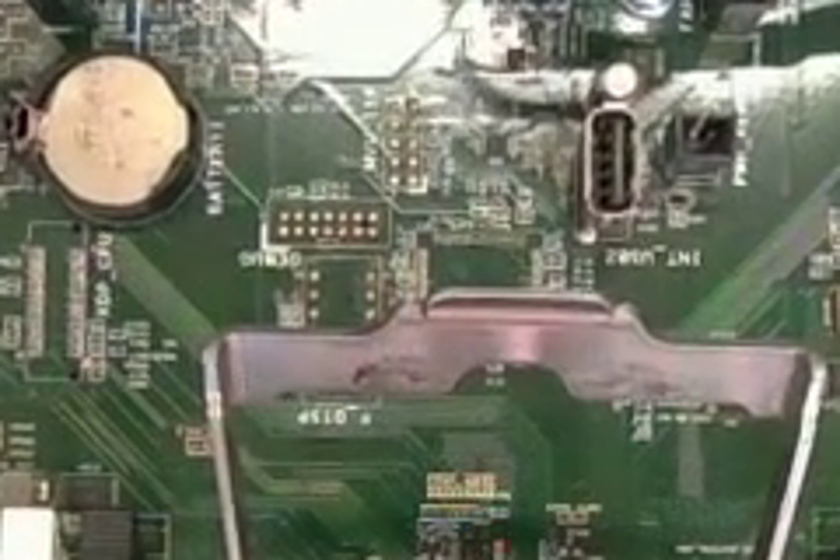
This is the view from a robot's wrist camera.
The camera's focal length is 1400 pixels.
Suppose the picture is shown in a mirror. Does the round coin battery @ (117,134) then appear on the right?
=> Yes
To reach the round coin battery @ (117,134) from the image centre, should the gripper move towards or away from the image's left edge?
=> Towards
